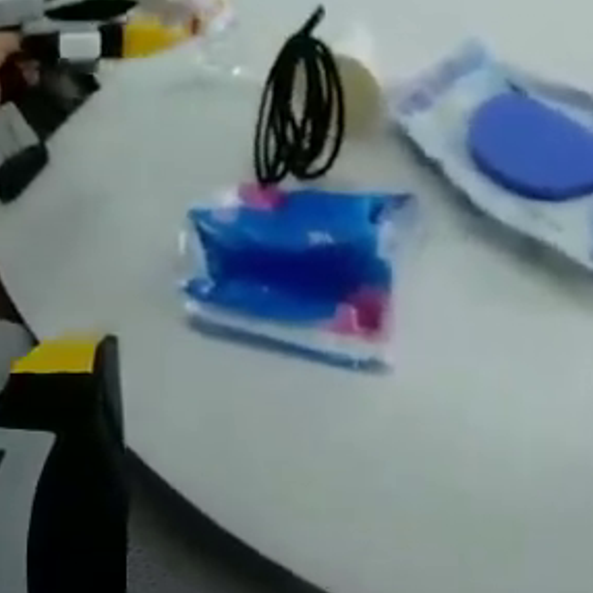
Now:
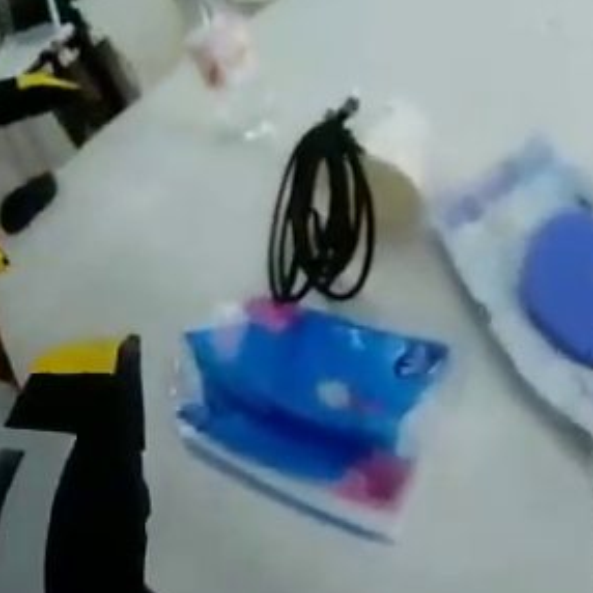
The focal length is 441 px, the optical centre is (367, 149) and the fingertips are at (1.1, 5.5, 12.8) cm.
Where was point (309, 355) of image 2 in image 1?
[295, 216]
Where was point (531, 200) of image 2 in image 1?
[471, 89]
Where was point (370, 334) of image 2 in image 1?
[343, 198]
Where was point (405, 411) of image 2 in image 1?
[381, 243]
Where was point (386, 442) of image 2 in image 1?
[368, 259]
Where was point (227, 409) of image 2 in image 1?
[225, 278]
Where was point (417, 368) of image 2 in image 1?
[388, 212]
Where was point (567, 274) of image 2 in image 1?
[508, 138]
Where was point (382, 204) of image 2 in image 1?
[350, 93]
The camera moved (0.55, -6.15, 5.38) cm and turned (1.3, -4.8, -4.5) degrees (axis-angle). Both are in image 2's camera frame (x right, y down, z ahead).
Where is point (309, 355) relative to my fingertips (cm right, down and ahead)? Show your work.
In image 1: (295, 216)
Lens distortion: too large to triangulate
Depth by eye ≈ 20.6 cm
Right of the camera ≈ -2.9 cm
Down from the camera ≈ 10.5 cm
Offset = (right, down, depth) - fingertips = (-2.9, 10.5, 20.6) - (1.1, 5.5, 12.8) = (-4.0, 5.0, 7.8) cm
Is that point where the fingertips would close? no
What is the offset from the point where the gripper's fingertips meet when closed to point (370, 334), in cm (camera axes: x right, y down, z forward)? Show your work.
In image 1: (343, 198)
Lens distortion: too large to triangulate
Depth by eye ≈ 21.7 cm
Right of the camera ≈ 0.1 cm
Down from the camera ≈ 9.7 cm
Offset = (right, down, depth) - fingertips = (0.1, 9.7, 21.7) - (1.1, 5.5, 12.8) = (-1.0, 4.2, 8.9) cm
Is that point where the fingertips would close? no
